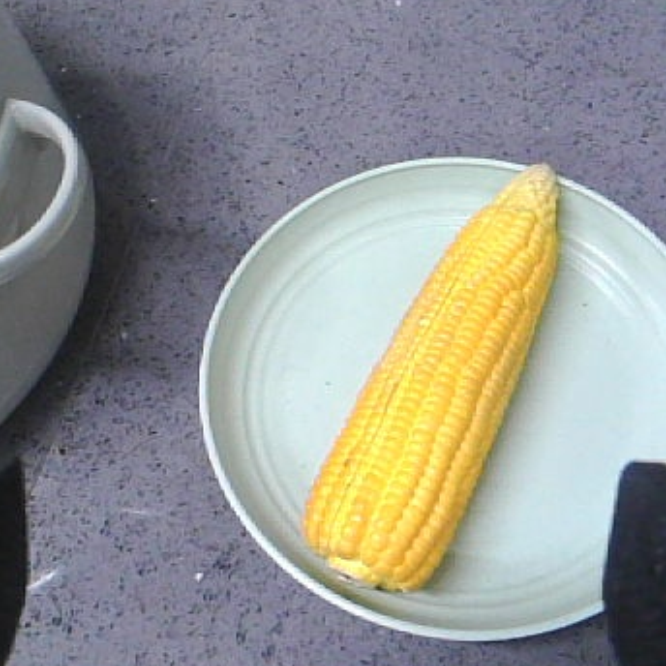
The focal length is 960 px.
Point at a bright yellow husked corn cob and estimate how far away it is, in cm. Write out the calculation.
Pixel: (399, 473)
Edge pixels: (391, 342), (508, 401)
Apparent size = √((508 - 391)² + (401 - 342)²) = 131 px
Actual size ≈ 4.8 cm
Depth = focal length × actual size / apparent size = 960 × 4.8 / 131 = 35.2 cm
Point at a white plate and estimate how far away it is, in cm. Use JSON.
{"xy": [624, 382], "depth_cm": 37.5}
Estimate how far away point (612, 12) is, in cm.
49.3
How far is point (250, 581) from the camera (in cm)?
36.0
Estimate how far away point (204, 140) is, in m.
0.470
